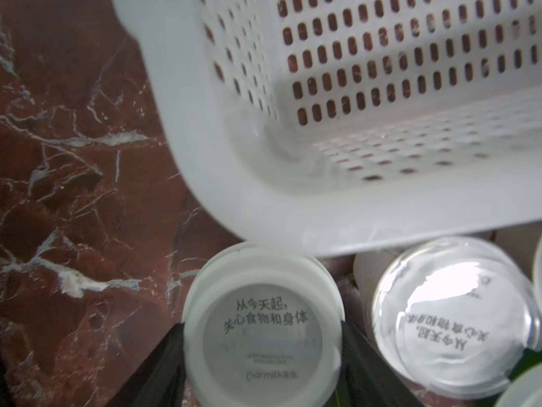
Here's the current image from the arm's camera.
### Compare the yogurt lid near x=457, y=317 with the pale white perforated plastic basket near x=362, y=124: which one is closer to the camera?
the yogurt lid

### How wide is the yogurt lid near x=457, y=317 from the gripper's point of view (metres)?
roughly 0.073 m

